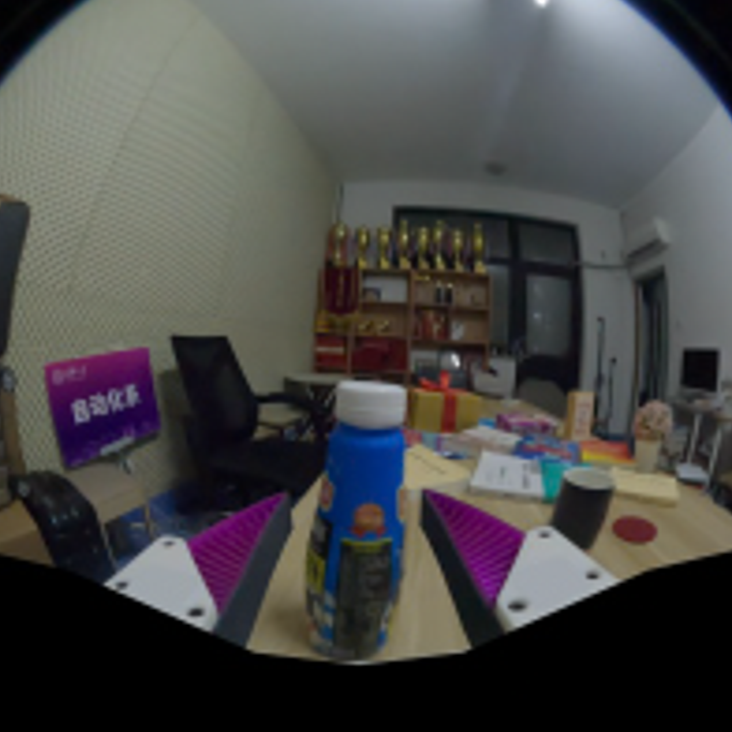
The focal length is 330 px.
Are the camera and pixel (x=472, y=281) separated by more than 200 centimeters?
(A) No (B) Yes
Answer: (B)
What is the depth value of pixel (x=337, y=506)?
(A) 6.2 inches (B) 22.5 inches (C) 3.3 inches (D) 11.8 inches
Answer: (A)
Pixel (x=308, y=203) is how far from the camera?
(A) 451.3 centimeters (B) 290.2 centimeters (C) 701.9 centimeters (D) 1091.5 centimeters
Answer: (B)
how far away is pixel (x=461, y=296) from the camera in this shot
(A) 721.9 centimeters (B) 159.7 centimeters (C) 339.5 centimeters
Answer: (C)
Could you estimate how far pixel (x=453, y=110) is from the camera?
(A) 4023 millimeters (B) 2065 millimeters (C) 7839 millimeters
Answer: (B)
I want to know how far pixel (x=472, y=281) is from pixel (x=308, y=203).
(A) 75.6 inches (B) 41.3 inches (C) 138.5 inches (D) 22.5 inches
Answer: (A)
